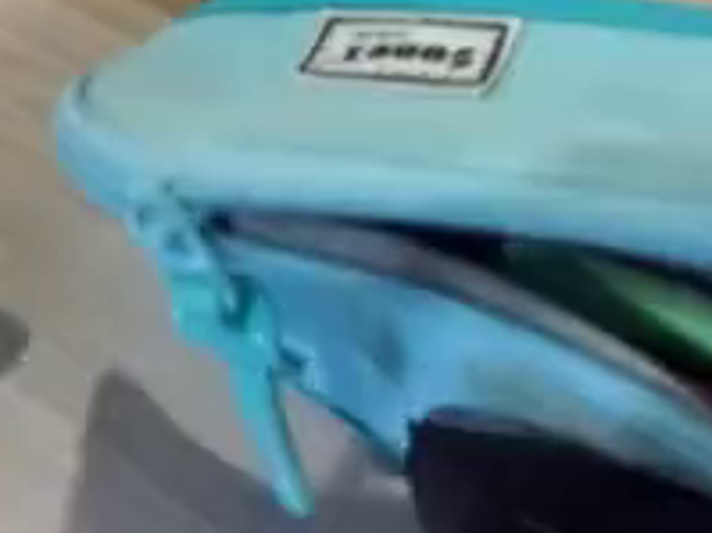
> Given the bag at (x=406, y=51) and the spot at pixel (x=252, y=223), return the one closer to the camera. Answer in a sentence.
Between the bag at (x=406, y=51) and the spot at pixel (x=252, y=223), the one closer to the camera is the spot at pixel (x=252, y=223).
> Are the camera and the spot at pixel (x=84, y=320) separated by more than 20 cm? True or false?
True
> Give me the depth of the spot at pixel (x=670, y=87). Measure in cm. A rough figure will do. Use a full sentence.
The distance between the camera and the spot at pixel (x=670, y=87) comes out to 21 cm.
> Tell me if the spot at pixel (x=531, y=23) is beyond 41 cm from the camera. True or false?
False
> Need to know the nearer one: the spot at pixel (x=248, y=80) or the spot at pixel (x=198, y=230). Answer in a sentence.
Of the spot at pixel (x=198, y=230) and the spot at pixel (x=248, y=80), the one nearer the lens is the spot at pixel (x=198, y=230).
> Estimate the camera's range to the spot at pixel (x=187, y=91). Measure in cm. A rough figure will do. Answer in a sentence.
The photo places the spot at pixel (x=187, y=91) at a depth of 22 cm.
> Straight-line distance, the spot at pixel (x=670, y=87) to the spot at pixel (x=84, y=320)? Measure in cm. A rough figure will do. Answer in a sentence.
The distance separating the spot at pixel (x=670, y=87) and the spot at pixel (x=84, y=320) is roughly 14 cm.
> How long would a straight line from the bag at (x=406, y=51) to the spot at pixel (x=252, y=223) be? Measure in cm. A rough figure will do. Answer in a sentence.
A straight line from the bag at (x=406, y=51) to the spot at pixel (x=252, y=223) would be 5 cm long.
